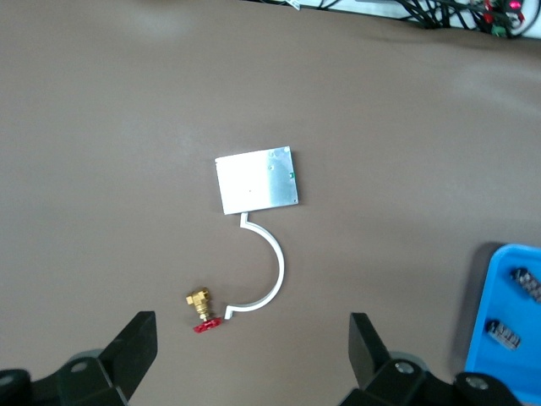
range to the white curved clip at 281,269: 584 millimeters
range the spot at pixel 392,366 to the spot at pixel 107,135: 646 millimeters
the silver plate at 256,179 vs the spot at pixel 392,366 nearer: The spot at pixel 392,366
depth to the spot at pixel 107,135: 615 millimeters
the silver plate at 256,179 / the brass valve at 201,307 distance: 255 millimeters
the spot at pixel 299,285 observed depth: 605 millimeters
